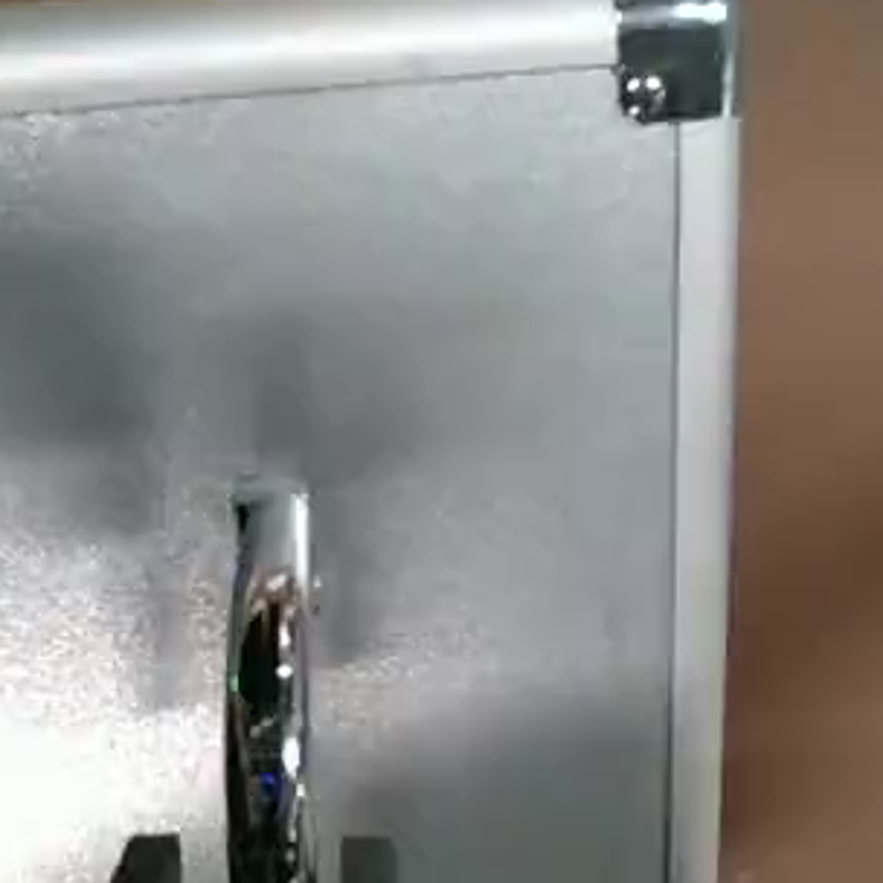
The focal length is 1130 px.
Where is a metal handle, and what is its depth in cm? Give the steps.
Pixel: (271, 611)
Edges: (227, 846), (314, 842)
Size in the image = √((314 − 227)² + (846 − 842)²) = 87 px
Actual size ≈ 1.1 cm
Distance from the camera = focal length × actual size / size in the image = 1130 × 1.1 / 87 = 14.3 cm
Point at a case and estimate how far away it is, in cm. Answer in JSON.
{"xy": [18, 283], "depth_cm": 15.0}
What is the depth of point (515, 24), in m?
0.155
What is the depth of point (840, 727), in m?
0.406
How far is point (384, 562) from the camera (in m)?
0.169
